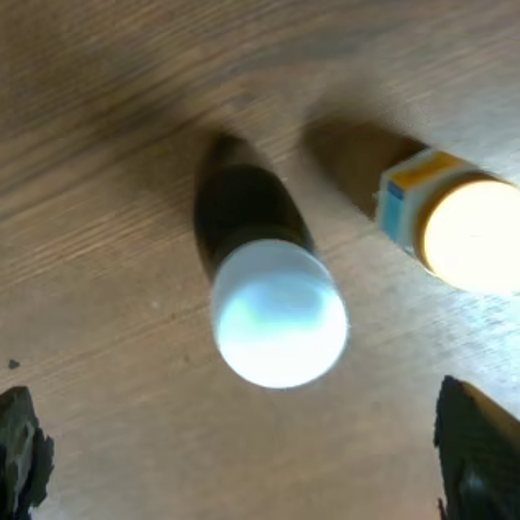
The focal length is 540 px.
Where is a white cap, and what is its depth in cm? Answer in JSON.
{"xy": [280, 320], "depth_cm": 11.6}
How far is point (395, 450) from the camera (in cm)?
26.4
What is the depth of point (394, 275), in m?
0.236
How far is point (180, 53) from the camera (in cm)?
20.6
